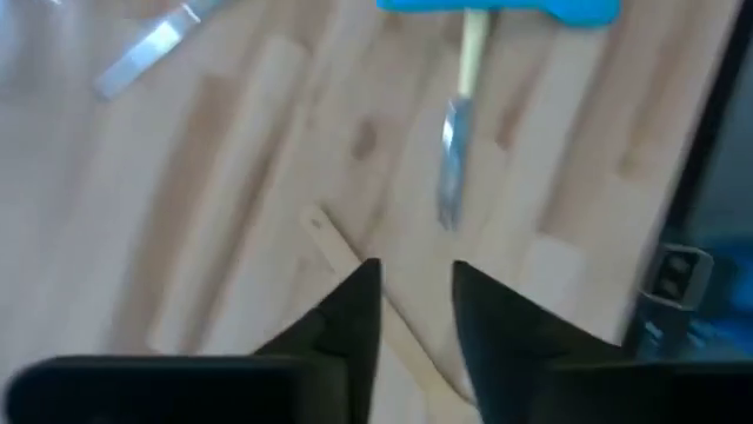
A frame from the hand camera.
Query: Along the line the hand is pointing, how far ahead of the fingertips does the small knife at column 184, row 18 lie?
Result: 10.4 inches in the pointing direction.
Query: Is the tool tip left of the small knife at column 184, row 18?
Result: no
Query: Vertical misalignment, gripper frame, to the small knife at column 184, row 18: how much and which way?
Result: That's 4.1 inches up, gripper frame.
